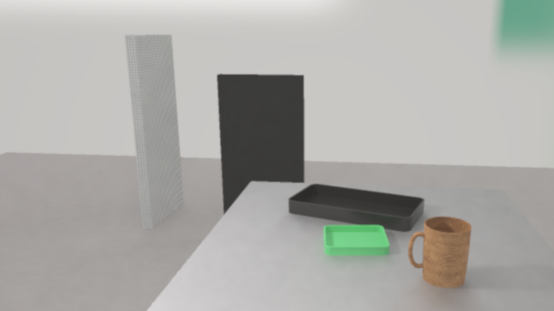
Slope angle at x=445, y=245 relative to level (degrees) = 89
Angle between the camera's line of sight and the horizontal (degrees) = 14
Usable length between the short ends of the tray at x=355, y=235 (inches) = 5.9
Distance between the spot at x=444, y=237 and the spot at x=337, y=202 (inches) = 23.1
